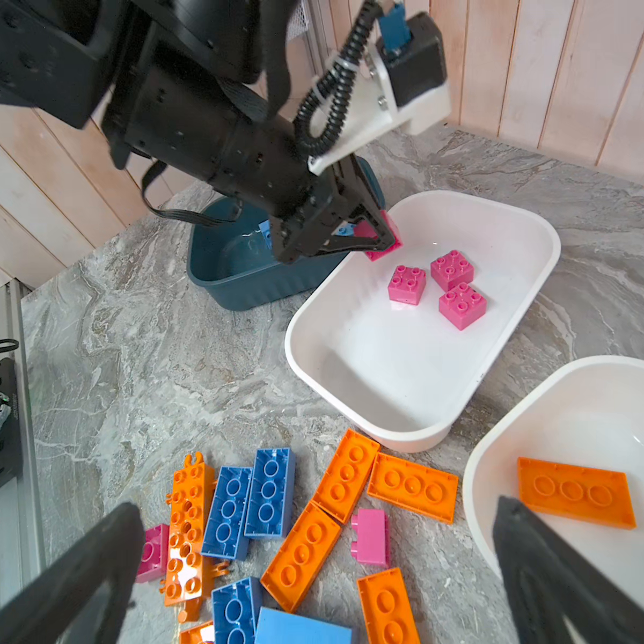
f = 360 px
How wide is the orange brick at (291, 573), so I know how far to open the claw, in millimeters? Around 34 millimeters across.
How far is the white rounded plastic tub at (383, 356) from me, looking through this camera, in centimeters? 36.1 centimeters, roughly.
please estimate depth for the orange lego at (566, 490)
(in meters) I'd say 0.247 meters.
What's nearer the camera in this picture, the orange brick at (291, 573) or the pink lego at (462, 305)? Looks like the orange brick.
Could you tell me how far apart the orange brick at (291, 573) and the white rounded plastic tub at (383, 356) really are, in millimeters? Close to 190 millimeters.
